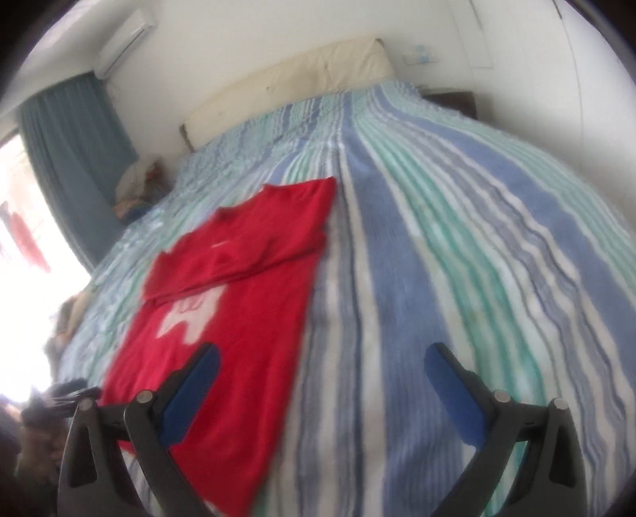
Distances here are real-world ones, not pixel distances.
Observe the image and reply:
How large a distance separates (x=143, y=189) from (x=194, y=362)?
8.029ft

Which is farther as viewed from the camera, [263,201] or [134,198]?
[134,198]

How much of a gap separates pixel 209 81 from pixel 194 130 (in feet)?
1.44

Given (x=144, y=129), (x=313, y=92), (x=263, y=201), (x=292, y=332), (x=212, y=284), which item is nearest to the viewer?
(x=292, y=332)

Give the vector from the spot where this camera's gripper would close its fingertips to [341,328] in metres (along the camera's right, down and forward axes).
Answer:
(0.016, 0.009, 0.071)

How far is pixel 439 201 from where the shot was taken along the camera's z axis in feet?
0.87

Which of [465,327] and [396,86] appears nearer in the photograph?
[465,327]

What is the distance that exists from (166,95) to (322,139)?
73.64 inches

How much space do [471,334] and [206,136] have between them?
205.4 cm

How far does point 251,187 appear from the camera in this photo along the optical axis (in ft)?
1.98

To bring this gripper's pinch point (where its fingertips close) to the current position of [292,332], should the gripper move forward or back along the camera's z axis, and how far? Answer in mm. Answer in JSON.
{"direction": "forward", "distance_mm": 83}

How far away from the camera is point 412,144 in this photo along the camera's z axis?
1.338 feet

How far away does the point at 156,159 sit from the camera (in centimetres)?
183.0

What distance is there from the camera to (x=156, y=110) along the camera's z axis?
1.51 meters

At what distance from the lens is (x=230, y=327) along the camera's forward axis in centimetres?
24.7

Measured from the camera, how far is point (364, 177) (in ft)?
1.22

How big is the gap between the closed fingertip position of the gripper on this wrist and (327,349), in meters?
0.07

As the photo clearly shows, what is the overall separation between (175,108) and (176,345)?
88.72 inches

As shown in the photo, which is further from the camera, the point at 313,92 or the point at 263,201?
the point at 313,92

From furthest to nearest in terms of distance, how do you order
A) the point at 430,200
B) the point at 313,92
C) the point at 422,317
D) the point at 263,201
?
the point at 313,92, the point at 263,201, the point at 430,200, the point at 422,317

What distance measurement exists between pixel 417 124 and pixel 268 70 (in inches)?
54.05

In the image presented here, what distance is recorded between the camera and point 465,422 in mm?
60

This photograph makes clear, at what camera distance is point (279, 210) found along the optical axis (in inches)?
15.51

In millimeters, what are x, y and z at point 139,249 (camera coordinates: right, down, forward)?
(-678, -89, 733)

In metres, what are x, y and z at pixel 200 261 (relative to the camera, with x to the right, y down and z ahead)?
(-0.209, -0.021, 0.395)

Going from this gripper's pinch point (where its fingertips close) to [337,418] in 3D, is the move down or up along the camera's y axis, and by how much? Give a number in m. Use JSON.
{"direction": "down", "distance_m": 0.061}

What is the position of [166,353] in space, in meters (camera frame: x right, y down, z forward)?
(-0.196, 0.102, 0.257)
